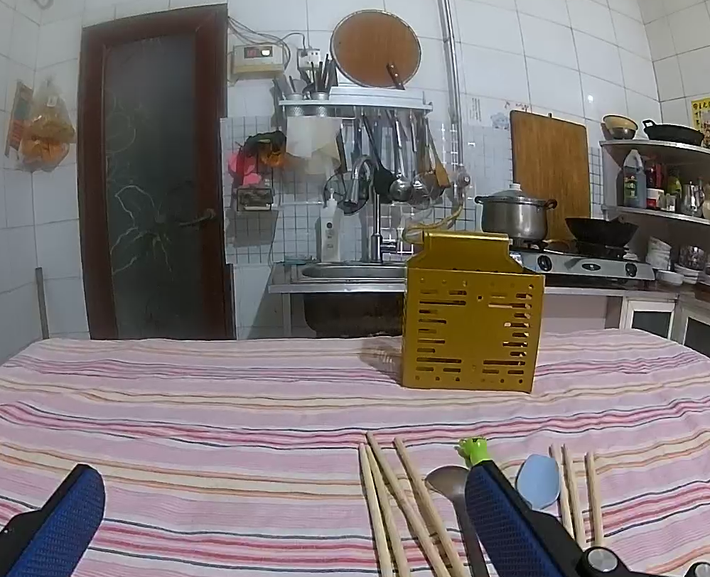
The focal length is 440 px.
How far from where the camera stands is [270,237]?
170.4 cm

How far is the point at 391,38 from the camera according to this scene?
64.54 inches

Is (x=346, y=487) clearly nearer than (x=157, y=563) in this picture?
No

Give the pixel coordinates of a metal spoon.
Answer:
(457, 497)

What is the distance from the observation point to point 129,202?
1622mm

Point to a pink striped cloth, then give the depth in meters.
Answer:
(176,433), 0.333 meters

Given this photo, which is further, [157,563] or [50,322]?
[50,322]

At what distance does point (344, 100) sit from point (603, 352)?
53.71 inches

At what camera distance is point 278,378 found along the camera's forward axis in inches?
18.46

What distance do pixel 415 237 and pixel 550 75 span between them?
3.635ft

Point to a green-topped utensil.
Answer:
(476, 451)

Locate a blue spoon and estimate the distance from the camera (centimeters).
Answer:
(539, 483), 26.8 centimeters

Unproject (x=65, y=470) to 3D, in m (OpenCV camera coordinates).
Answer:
(-0.213, 0.132, 0.253)

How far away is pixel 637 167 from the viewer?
170.9 centimetres

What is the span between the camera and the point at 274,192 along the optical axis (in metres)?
1.679

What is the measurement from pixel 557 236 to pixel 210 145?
152.8 cm

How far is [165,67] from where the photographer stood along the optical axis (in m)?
1.552

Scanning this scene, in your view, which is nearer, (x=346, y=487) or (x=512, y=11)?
(x=346, y=487)

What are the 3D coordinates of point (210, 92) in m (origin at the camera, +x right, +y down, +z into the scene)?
(-0.548, -0.810, 1.587)

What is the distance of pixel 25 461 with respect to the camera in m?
0.252

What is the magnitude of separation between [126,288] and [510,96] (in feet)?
6.186

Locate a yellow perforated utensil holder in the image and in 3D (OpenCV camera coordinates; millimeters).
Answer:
(471, 320), at (124, 31, 453)
